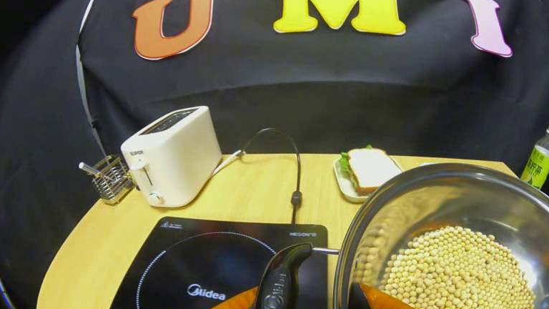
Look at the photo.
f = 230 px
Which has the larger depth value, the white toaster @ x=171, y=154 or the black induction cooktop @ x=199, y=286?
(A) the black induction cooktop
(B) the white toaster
B
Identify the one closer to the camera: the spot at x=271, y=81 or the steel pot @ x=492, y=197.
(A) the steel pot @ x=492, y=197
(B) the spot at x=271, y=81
A
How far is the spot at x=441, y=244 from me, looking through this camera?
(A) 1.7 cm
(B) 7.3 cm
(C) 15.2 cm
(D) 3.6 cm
C
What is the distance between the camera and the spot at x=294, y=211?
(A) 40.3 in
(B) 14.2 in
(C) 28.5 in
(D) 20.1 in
B
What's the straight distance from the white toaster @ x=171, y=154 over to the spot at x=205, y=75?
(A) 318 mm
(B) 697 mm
A
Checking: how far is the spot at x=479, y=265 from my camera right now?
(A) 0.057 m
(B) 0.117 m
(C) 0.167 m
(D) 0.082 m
B
